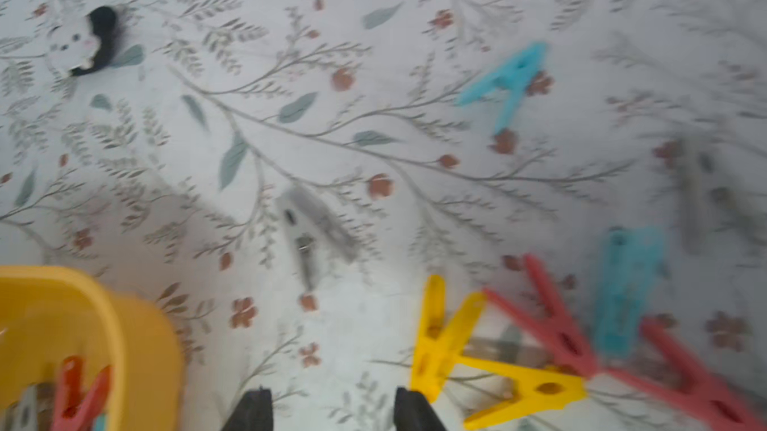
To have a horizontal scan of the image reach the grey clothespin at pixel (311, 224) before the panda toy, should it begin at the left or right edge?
right
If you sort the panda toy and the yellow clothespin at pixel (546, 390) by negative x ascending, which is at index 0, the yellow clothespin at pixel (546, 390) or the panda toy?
the yellow clothespin
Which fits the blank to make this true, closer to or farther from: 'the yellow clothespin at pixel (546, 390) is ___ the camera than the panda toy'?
closer to
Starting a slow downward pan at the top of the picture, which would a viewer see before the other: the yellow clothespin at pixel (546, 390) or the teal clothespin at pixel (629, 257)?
the teal clothespin
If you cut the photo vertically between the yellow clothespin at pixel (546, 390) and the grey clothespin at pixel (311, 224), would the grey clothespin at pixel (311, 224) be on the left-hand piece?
yes
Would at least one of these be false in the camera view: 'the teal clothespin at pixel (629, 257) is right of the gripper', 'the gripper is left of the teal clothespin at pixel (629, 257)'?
no
